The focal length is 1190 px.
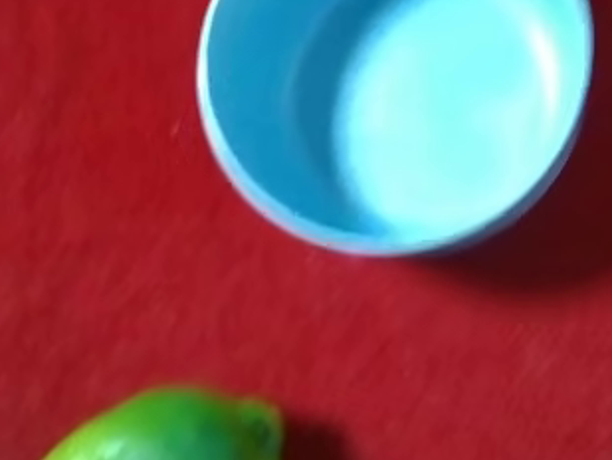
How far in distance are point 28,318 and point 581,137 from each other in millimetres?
198

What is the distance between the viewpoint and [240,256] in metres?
0.403

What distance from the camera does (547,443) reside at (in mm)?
368

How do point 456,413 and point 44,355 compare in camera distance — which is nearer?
point 456,413

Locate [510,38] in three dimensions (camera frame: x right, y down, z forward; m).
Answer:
(0.066, -0.062, 0.383)

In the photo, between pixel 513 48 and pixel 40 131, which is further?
pixel 40 131

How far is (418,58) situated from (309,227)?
0.083 metres

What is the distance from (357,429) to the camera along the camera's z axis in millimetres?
384

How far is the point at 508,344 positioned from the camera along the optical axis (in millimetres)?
374

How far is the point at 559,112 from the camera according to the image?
0.367 metres

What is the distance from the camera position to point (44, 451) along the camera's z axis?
41.3 cm

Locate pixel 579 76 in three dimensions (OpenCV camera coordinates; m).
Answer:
(0.076, -0.042, 0.326)

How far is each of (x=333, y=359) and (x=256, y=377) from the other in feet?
0.088

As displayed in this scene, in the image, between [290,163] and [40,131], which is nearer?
[290,163]

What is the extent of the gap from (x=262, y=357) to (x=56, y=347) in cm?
7.4

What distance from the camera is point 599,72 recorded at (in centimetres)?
37.8

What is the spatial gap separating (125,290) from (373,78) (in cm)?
11.1

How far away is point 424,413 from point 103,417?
10.0 cm

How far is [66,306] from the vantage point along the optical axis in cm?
41.7

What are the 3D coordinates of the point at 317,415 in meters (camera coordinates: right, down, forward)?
(0.004, 0.060, 0.388)

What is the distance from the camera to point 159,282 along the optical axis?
409 mm
